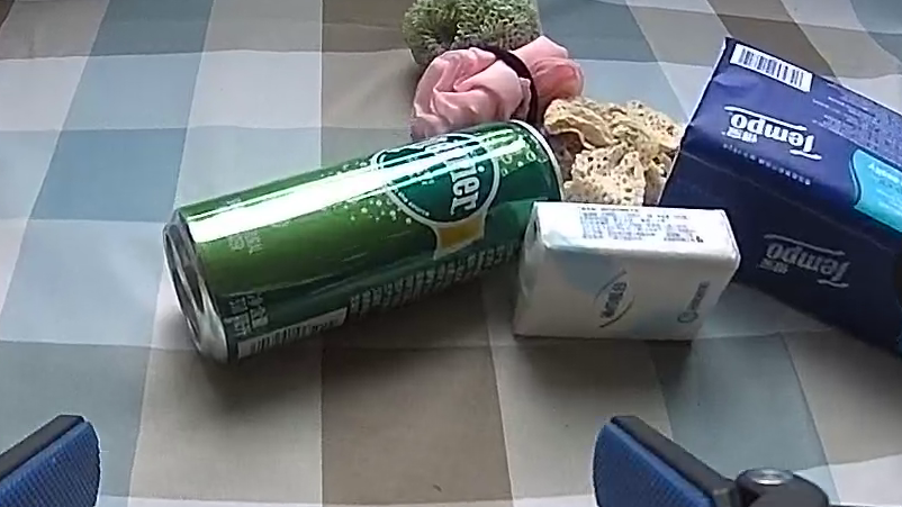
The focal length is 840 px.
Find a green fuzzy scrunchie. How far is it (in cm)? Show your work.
Pixel: (470, 14)
Opposite edges: (401, 30), (535, 5)
Size in the image = √((535 - 401)² + (30 - 5)²) = 136 px
Physical size ≈ 6.5 cm
Distance from the camera = focal length · physical size / size in the image = 840 · 6.5 / 136 = 40.1 cm
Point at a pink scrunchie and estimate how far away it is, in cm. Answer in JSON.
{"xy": [490, 84], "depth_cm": 33.8}
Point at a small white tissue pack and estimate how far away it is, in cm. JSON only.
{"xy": [622, 270], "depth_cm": 27.3}
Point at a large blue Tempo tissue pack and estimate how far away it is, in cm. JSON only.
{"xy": [839, 186], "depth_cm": 28.5}
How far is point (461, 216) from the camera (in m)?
0.289
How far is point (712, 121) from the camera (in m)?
0.307
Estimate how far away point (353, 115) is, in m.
0.395
